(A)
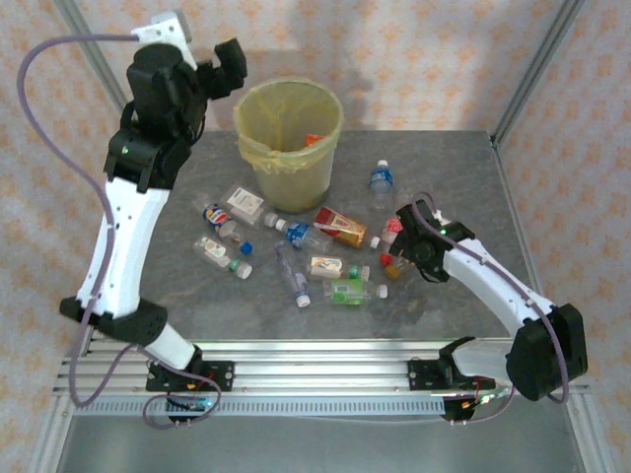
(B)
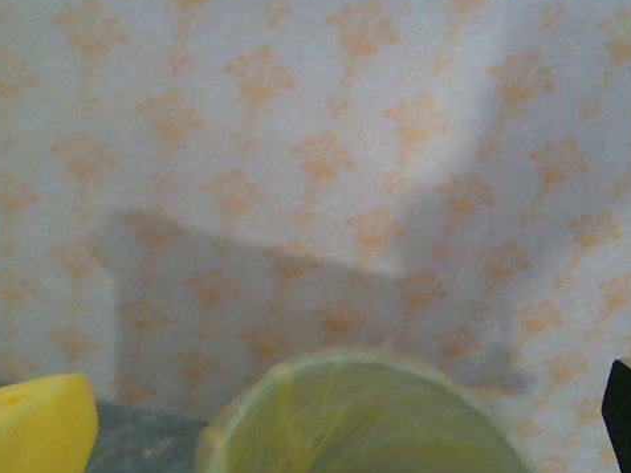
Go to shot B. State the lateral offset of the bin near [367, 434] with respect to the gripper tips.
Right by 2.0 cm
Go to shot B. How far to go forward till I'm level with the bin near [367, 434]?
27.1 cm
